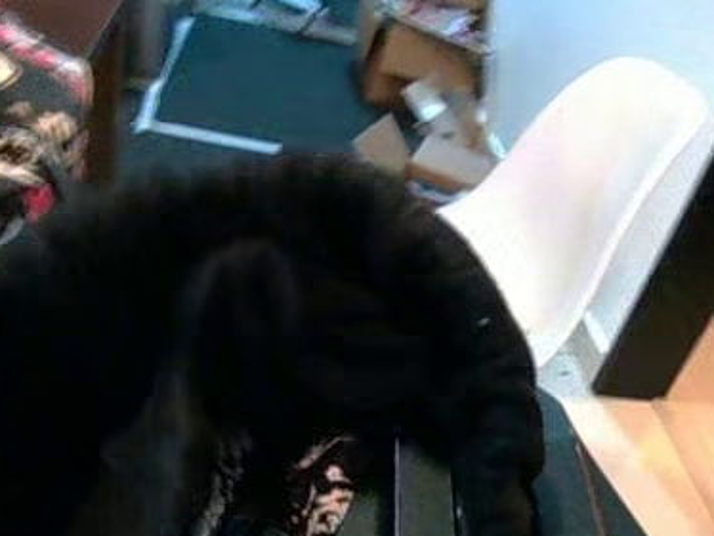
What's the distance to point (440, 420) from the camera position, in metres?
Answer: approximately 0.08 m
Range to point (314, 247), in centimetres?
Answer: approximately 9 cm
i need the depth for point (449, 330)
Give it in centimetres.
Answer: approximately 8 cm
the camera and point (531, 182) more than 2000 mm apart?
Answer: no
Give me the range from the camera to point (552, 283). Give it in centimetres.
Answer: approximately 95 cm
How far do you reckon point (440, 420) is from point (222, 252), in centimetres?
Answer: approximately 3 cm
